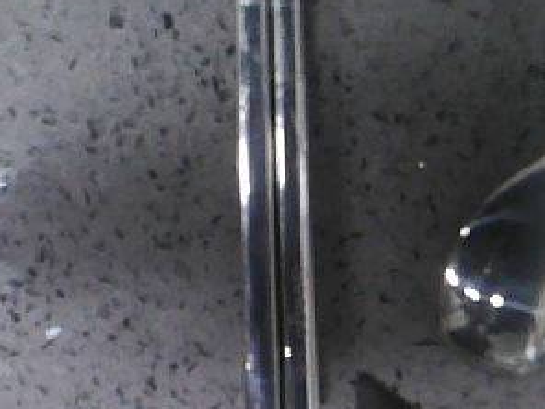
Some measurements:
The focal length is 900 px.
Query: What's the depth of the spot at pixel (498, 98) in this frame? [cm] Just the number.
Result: 16.8
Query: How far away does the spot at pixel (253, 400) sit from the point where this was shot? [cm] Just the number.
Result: 17.2
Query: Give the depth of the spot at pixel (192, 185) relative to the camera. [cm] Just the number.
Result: 16.5
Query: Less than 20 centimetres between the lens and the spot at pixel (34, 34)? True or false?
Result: true
